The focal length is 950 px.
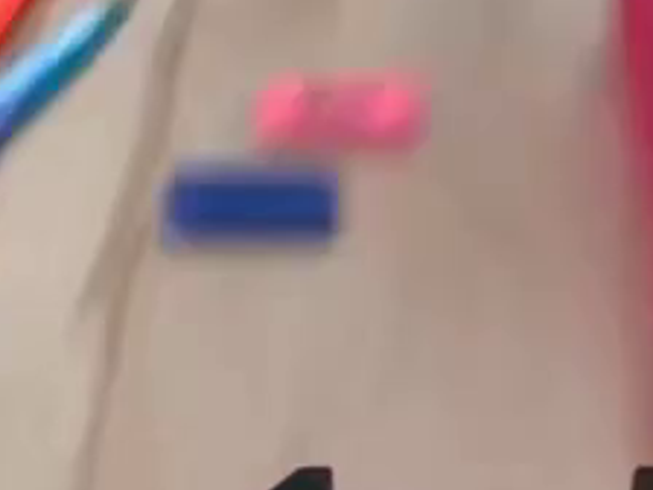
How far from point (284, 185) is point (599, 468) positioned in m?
0.119

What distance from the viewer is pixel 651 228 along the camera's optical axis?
0.910ft

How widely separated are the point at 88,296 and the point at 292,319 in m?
0.057

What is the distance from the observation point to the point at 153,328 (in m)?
0.263

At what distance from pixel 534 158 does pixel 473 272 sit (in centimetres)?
4.6

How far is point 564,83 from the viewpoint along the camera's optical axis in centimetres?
30.8

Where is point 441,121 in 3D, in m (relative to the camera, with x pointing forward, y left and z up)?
(0.299, -0.037, 0.038)

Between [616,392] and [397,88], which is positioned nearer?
[616,392]

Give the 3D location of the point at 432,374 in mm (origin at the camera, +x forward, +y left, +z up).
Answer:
(254, -29, -36)

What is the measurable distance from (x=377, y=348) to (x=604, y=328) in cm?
6.4

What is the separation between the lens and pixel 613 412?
247mm

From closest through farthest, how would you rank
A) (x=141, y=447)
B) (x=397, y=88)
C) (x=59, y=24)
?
(x=141, y=447), (x=397, y=88), (x=59, y=24)

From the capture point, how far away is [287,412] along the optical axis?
9.79 inches

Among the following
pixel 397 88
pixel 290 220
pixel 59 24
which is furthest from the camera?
pixel 59 24

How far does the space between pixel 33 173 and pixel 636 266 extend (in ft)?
0.591

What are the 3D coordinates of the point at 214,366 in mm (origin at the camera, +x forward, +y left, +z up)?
(256, 30, -33)

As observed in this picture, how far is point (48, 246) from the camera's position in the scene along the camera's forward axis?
277 millimetres

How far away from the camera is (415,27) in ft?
1.050

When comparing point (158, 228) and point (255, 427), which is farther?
point (158, 228)

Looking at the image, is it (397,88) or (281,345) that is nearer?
(281,345)

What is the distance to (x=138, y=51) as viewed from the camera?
315mm

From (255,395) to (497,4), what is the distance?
0.161 metres

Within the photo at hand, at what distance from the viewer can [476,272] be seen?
27.0 centimetres
